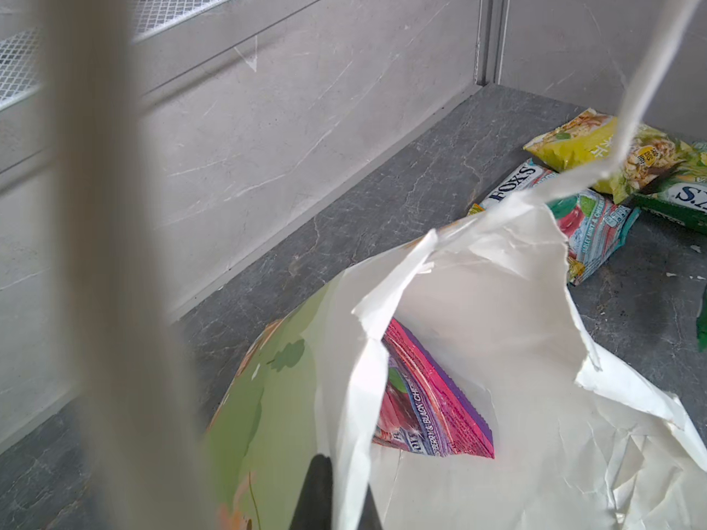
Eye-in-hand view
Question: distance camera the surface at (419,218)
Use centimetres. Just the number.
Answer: 50.6

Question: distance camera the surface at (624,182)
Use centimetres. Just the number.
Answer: 44.0

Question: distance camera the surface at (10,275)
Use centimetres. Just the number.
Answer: 35.1

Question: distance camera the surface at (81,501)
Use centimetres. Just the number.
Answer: 34.4

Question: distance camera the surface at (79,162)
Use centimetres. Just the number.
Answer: 35.0

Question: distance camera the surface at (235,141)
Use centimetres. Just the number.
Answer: 44.9

